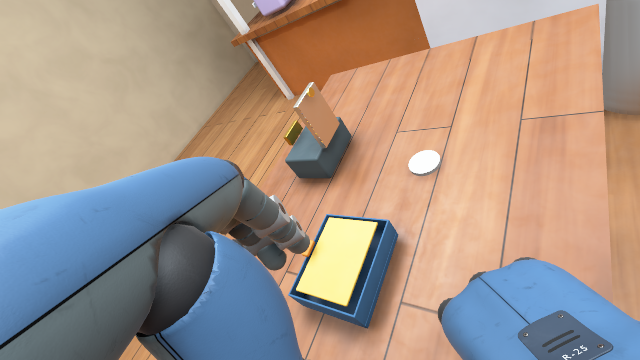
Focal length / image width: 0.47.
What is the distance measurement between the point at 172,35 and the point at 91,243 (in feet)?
13.915

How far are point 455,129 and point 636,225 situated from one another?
868mm

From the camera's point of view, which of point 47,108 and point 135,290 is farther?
point 47,108

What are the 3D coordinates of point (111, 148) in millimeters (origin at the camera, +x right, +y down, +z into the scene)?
(-2094, -316, 3145)

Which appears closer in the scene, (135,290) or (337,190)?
(135,290)

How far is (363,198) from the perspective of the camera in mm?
634

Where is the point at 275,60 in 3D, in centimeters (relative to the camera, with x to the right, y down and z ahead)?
(-39.4, -105.9, 277.5)

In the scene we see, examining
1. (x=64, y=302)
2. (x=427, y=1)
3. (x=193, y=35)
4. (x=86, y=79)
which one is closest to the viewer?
(x=64, y=302)

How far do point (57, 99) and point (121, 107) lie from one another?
51.2 cm

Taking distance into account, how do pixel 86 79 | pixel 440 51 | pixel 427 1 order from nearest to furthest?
pixel 440 51 < pixel 427 1 < pixel 86 79

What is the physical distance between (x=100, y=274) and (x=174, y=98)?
402.8 centimetres

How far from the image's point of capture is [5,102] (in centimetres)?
256.4

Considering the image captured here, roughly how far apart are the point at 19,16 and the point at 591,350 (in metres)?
3.911

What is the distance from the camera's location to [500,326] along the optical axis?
0.218 m

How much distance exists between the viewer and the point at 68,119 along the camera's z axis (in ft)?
9.449

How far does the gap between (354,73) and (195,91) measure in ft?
10.955

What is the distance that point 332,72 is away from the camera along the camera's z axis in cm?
261.8

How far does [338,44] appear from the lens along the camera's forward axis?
2.376 metres

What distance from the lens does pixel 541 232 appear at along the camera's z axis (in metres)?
0.423

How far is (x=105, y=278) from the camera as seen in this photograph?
0.079 meters

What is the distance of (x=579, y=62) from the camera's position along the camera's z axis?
1.887 ft

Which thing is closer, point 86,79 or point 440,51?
point 440,51

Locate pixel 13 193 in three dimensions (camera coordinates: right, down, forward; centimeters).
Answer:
(-254.8, 11.2, 260.2)
